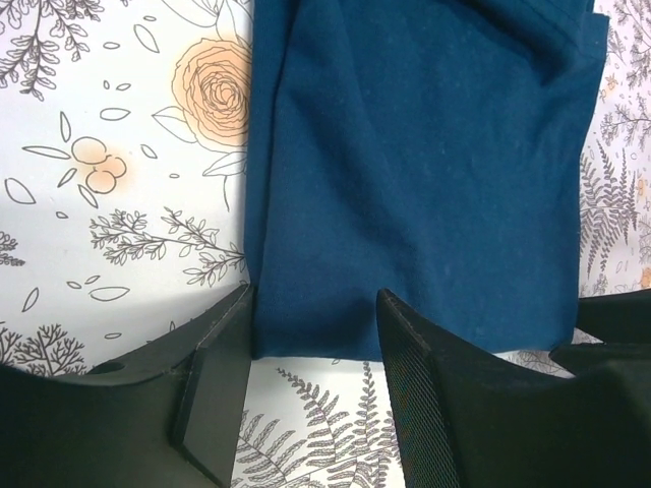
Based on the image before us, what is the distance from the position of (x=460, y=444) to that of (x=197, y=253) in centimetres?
10.7

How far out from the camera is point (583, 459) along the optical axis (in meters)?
0.038

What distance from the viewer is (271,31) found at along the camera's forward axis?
147 mm

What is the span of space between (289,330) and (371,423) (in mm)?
78

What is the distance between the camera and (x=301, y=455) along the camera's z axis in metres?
0.169

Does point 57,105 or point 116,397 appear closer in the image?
point 116,397

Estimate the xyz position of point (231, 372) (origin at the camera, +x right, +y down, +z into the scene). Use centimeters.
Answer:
(-2.4, 3.4, 10.9)

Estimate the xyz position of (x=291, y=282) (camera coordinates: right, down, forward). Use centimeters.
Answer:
(-0.9, 1.2, 14.3)

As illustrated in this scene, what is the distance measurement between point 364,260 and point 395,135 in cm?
5.7

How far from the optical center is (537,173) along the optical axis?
226 millimetres

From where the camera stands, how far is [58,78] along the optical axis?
0.388ft

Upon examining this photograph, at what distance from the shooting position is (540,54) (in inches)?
8.31

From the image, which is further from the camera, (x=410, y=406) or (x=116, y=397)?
(x=410, y=406)

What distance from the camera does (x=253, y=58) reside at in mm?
146

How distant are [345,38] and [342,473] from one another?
18.5 cm

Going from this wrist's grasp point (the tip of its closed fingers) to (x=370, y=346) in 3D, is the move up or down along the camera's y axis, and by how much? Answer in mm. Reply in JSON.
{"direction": "down", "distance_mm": 21}

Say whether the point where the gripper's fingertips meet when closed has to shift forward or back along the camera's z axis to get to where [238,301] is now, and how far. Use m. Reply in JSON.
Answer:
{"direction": "back", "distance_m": 0.026}

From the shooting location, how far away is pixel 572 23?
0.204 m

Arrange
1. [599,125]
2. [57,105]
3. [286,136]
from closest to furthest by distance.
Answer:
1. [57,105]
2. [286,136]
3. [599,125]

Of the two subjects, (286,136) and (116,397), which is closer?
(116,397)

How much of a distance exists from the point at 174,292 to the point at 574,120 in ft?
0.786

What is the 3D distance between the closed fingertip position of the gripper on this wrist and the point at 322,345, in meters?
0.019

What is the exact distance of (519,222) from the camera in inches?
8.59

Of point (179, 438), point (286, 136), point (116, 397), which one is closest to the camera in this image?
point (116, 397)

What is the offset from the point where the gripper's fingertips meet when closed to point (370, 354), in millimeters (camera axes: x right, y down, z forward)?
(23, 25, 13)

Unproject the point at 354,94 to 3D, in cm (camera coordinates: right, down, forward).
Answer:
(1.4, -5.8, 14.9)

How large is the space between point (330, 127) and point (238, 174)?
38mm
